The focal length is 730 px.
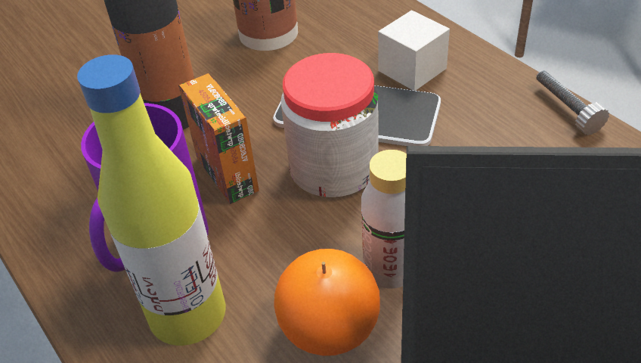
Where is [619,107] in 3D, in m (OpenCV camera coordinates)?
(0.856, -0.213, 2.090)

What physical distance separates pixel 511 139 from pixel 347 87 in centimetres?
18.5

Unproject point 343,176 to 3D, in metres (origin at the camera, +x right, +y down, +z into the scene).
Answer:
(0.019, -0.004, 0.612)

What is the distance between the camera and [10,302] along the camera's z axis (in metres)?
1.742

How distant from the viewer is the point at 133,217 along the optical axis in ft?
1.446

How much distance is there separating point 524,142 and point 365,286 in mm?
256

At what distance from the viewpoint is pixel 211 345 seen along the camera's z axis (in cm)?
54.1

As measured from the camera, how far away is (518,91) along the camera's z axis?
720 millimetres

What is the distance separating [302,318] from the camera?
0.487 meters

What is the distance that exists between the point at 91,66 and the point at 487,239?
0.244 metres

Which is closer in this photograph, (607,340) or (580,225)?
(580,225)

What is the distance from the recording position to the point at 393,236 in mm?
520

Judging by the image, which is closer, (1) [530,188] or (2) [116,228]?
(1) [530,188]

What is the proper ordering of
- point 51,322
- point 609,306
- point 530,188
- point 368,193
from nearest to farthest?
point 530,188 → point 609,306 → point 368,193 → point 51,322

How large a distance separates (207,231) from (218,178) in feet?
0.161

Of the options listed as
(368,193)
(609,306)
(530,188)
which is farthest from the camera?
(368,193)

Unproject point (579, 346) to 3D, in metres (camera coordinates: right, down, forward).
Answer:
(0.163, 0.104, 0.460)

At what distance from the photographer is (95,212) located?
1.676 feet

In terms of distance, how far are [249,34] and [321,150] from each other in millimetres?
247

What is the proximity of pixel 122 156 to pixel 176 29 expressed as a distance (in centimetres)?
25.4

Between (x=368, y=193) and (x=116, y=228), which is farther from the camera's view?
(x=368, y=193)

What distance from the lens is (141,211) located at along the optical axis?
1.441 feet

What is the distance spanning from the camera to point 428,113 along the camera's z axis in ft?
2.274
